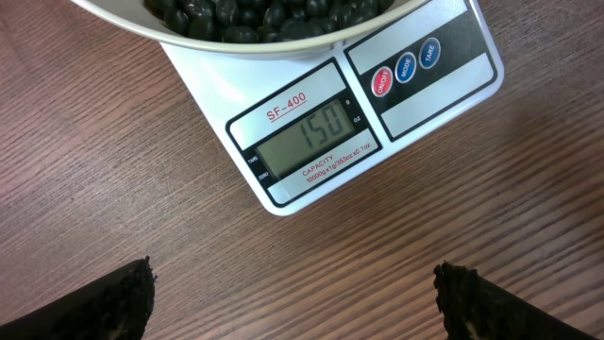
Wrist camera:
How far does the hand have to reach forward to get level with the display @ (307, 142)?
84 millimetres along the approach axis.

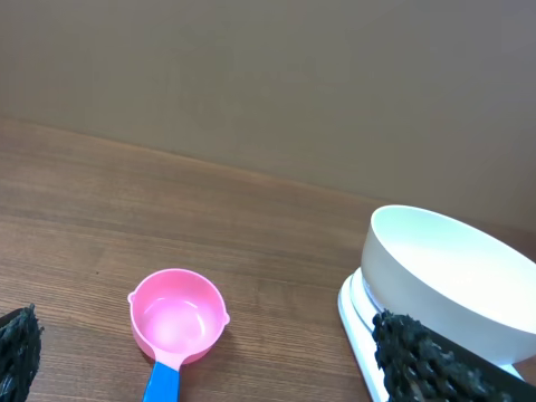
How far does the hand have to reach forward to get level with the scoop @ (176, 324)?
155 millimetres along the approach axis.

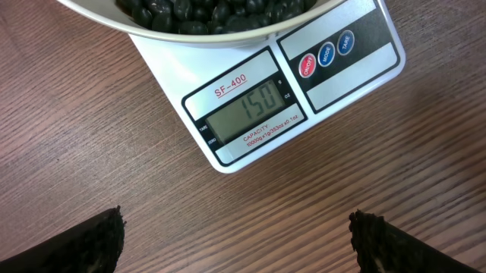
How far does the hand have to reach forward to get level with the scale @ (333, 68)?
96 millimetres along the approach axis.

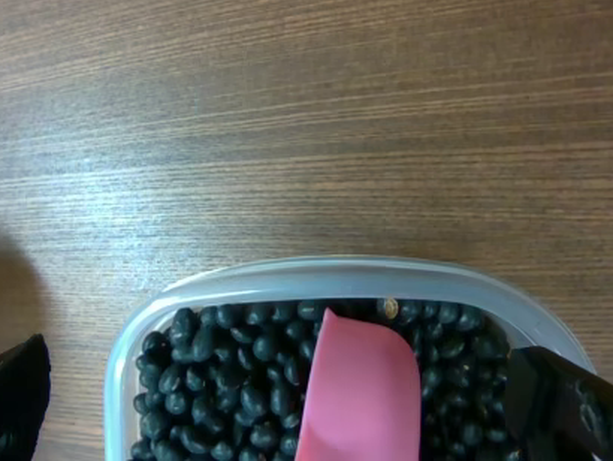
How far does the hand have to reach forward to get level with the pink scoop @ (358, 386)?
41 millimetres along the approach axis.

